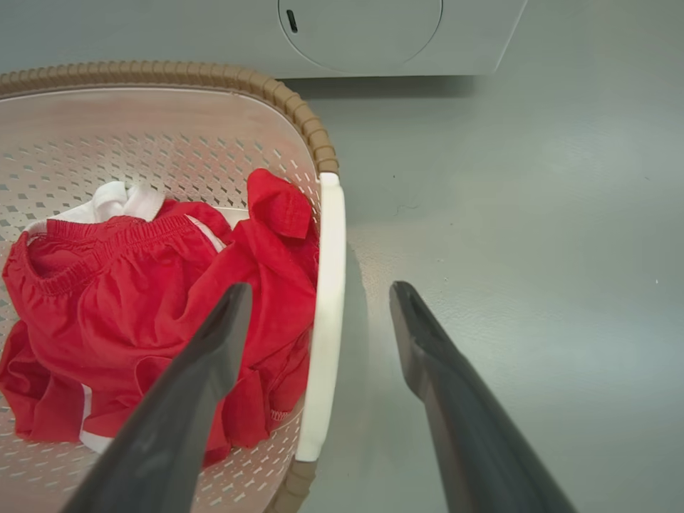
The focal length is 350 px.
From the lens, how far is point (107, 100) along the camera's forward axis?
0.200 metres

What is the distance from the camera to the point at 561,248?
0.284 meters

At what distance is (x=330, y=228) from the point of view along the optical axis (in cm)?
12.4

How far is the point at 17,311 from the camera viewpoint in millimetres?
255

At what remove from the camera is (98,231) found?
259mm

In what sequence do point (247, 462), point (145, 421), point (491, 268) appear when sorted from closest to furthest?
point (145, 421) → point (247, 462) → point (491, 268)

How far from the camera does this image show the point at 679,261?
0.272 metres

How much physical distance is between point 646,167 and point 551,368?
0.606 ft

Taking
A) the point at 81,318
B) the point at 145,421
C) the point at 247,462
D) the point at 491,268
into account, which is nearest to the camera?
the point at 145,421

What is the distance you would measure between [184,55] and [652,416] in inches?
17.68

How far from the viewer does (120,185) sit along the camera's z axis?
0.272 meters

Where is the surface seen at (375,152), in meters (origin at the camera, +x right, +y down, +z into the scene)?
(0.030, -0.092, 0.321)

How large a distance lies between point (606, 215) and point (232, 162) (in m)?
0.290

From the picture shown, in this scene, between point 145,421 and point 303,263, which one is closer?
point 145,421

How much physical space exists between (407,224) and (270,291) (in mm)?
133

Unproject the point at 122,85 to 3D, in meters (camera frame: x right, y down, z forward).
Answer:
(-0.117, -0.091, 0.191)

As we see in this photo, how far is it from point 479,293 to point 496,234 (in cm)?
5.2

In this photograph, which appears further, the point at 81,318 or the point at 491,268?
the point at 491,268

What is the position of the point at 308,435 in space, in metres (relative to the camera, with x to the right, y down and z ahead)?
(-0.011, 0.059, 0.112)

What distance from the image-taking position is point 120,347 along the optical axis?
0.217 m

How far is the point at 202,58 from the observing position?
29.0cm

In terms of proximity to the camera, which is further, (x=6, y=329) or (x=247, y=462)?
(x=6, y=329)

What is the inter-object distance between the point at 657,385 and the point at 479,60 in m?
0.272
